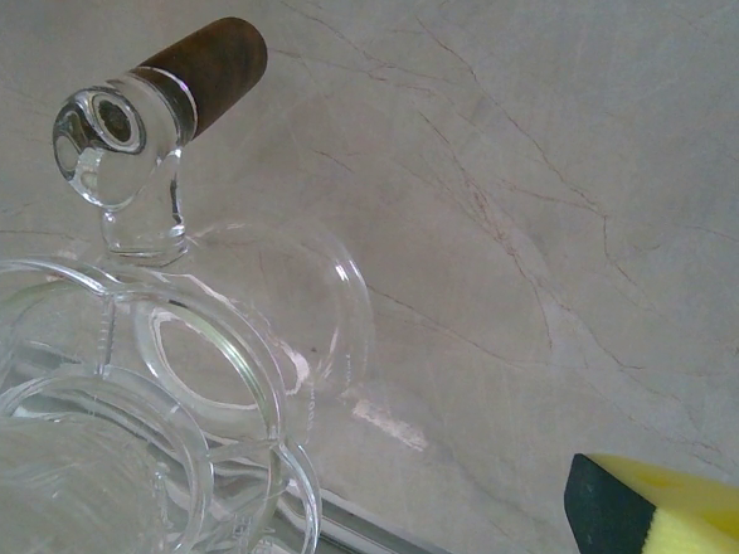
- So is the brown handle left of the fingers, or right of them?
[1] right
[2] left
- [2]
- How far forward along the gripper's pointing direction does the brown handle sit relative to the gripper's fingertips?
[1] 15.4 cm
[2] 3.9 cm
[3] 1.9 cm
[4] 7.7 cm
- [4]
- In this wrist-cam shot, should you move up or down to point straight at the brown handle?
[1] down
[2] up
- [2]
